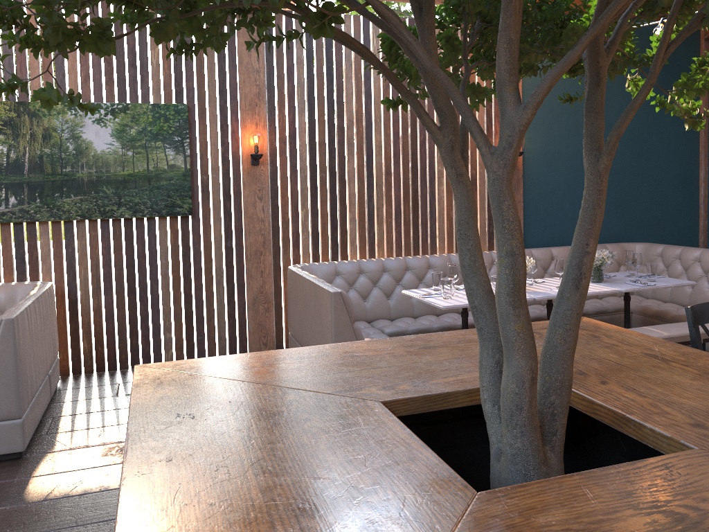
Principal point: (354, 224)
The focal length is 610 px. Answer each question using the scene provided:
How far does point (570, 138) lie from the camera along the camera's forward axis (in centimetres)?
682

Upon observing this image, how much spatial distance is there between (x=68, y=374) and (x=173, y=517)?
4825 mm

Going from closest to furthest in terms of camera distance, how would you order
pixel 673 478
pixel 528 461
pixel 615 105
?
pixel 673 478, pixel 528 461, pixel 615 105

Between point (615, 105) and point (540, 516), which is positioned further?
point (615, 105)

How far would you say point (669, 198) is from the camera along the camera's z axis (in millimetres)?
7295

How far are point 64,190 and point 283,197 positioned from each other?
189 cm

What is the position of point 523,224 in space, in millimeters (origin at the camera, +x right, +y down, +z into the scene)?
(1848, 1, 6687)

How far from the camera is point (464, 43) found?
181cm

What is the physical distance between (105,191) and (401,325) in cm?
284

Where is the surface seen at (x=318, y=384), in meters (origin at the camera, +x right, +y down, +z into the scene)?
(-0.10, 0.46, 1.77)

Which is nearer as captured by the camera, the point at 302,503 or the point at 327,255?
the point at 302,503

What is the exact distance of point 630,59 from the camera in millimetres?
2072

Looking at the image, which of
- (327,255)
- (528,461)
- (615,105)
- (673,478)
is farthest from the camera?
(615,105)

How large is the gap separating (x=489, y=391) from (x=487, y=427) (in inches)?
3.6

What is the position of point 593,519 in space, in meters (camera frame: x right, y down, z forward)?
(0.40, 0.49, 1.02)

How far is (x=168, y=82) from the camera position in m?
5.44

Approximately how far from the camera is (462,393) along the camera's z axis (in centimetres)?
169

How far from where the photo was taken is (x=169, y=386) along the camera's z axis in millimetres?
1788

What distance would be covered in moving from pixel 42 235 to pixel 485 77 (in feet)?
14.3

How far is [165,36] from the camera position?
1.51 metres

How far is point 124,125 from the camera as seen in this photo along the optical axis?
17.3 feet

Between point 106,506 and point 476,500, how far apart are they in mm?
2622

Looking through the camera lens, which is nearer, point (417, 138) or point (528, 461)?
point (528, 461)
